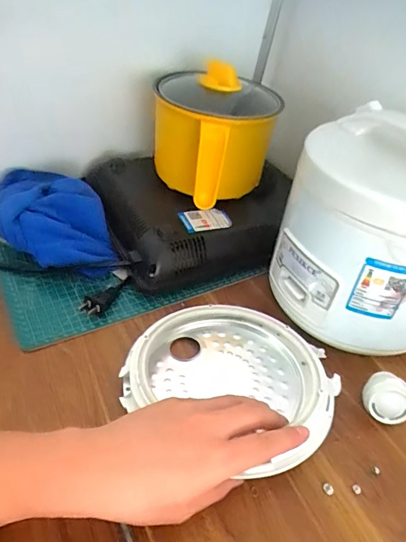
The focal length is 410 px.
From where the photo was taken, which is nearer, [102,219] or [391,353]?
[391,353]

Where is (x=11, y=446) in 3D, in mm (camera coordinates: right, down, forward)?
(-132, 121, 282)

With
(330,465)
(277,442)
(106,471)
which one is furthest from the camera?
(330,465)

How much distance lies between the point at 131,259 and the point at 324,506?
1.080 feet

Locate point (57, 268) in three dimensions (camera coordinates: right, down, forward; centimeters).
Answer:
(-17.9, -0.3, 50.4)

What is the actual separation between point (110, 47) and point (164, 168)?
0.220m

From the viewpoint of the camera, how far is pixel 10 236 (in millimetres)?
540

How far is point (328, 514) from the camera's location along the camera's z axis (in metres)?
0.338

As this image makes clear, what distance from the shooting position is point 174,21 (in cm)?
43.8

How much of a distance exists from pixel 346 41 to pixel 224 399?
0.750 m

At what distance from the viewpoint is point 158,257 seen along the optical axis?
49.9 centimetres

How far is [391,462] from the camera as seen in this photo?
1.234 ft

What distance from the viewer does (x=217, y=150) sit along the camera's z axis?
1.558ft

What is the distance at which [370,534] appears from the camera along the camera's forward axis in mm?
330

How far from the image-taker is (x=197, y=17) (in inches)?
18.80

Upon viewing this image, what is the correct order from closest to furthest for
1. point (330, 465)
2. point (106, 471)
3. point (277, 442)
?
point (106, 471), point (277, 442), point (330, 465)

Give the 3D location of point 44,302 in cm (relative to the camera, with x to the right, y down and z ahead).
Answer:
(-18.5, 3.7, 47.8)

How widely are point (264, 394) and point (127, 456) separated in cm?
16.4

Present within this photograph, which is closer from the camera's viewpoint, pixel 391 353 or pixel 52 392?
pixel 52 392

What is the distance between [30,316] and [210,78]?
352 millimetres

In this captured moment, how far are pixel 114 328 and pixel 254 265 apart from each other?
19.9cm

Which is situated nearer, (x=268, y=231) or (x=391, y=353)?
(x=391, y=353)

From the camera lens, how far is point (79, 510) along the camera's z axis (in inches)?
10.45
